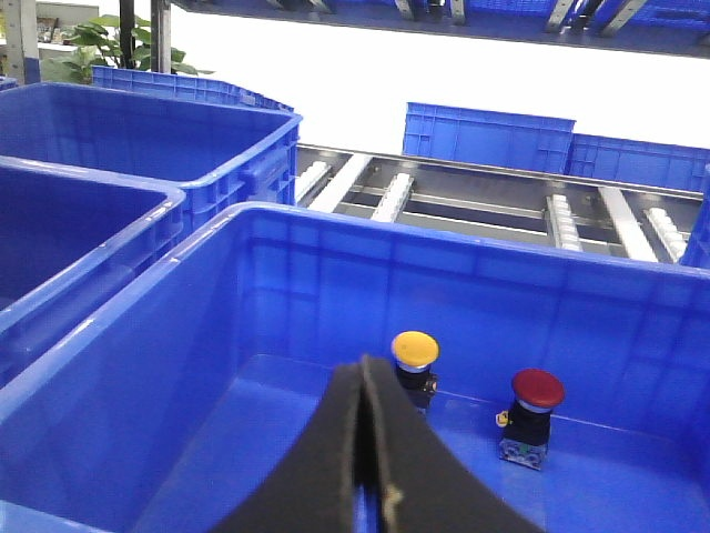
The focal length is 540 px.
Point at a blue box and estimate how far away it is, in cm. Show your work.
Location: (439, 132)
Edge pixels: (406, 128), (568, 147)
Size in the image = √((568 − 406)² + (147 − 128)²) = 163 px
Real size ≈ 32.8 cm
Depth = focal length × real size / size in the image = 540 × 32.8 / 163 = 108.7 cm
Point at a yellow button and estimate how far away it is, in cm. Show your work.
Location: (415, 349)
Edge pixels: (392, 348), (438, 348)
Size in the image = 438 − 392 = 46 px
Real size ≈ 3.6 cm
Depth = focal length × real size / size in the image = 540 × 3.6 / 46 = 42.3 cm
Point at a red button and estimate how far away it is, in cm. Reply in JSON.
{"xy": [536, 385], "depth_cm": 39.7}
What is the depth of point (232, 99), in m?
1.225
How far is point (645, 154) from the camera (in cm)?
119.5
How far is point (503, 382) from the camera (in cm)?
46.4
